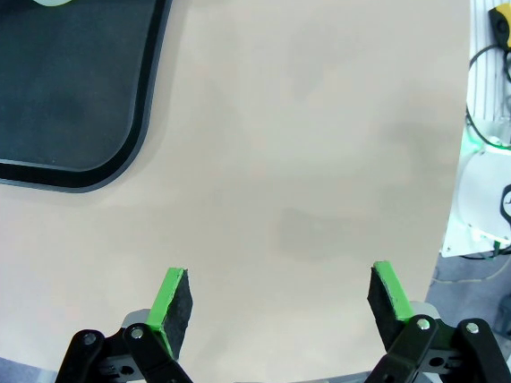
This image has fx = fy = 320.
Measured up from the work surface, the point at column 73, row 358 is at 17.3 cm.
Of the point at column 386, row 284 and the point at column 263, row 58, the point at column 263, row 58 is lower.
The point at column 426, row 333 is 18.9 cm above the work surface.
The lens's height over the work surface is 24.8 cm.
